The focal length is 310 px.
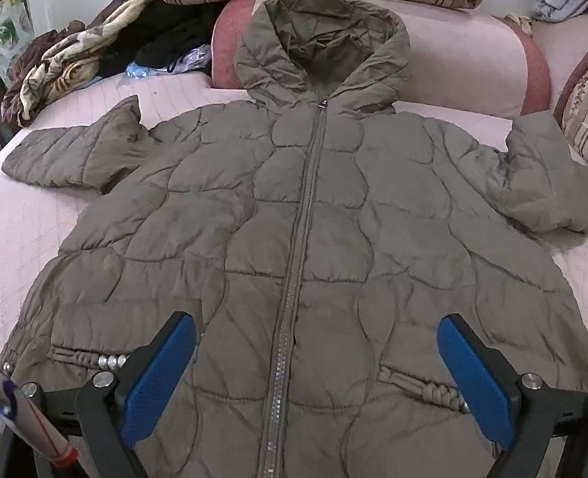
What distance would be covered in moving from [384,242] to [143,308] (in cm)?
20.6

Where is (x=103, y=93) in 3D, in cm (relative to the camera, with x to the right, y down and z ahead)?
(-46.3, -33.8, 57.1)

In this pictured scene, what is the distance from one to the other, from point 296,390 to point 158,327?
0.103 metres

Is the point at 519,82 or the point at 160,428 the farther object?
the point at 519,82

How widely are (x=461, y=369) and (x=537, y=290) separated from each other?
0.189 meters

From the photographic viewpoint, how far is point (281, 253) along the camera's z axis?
0.255 metres

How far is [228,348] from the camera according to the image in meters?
0.190

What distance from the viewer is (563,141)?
0.277 metres

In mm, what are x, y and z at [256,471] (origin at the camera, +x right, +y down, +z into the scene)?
(-24, 134, 139)

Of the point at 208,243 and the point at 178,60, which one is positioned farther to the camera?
the point at 178,60

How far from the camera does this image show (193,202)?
0.294 meters

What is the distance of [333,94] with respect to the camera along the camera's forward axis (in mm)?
432

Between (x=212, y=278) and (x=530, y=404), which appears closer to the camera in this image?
(x=530, y=404)

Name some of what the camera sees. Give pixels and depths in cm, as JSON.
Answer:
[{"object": "olive quilted hooded jacket", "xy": [316, 243], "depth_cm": 26.4}]

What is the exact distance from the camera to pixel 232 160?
346 mm

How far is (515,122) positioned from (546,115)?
0.176 ft

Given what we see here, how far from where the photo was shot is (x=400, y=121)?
1.338 ft

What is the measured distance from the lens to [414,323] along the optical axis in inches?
7.86
